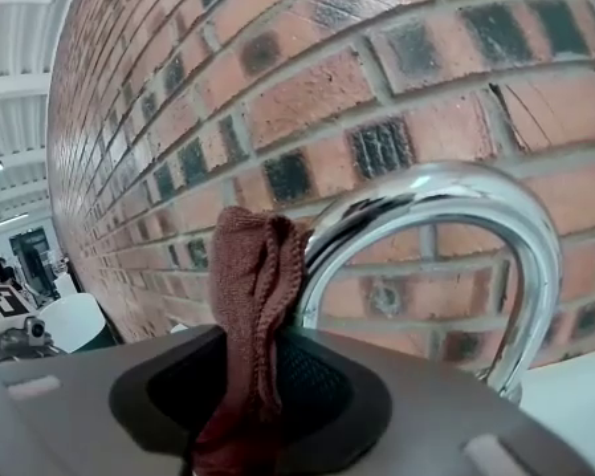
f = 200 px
i need the depth for the spot at pixel [374, 109]
=> Somewhere near 5.1 inches.
Locate the cloth with one point.
=> [248, 289]
How far apart are the spot at pixel [244, 155] and the spot at pixel [294, 216] in real space, point to point?
=> 3.1 inches or so.
